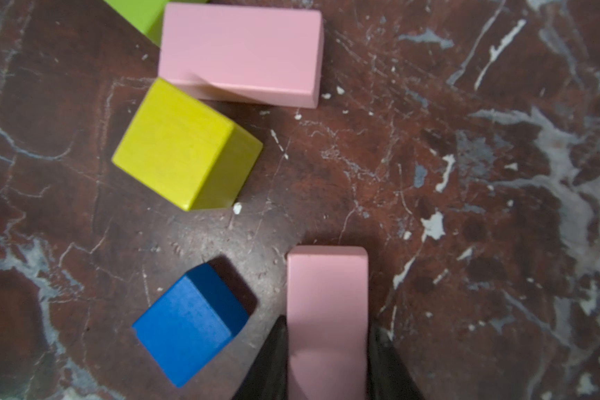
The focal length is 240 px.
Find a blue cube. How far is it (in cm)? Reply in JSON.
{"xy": [186, 321], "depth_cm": 8.8}
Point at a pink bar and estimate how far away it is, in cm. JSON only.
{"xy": [326, 282], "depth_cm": 8.5}
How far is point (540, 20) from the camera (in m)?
0.095
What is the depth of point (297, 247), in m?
0.092
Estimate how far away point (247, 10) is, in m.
0.087
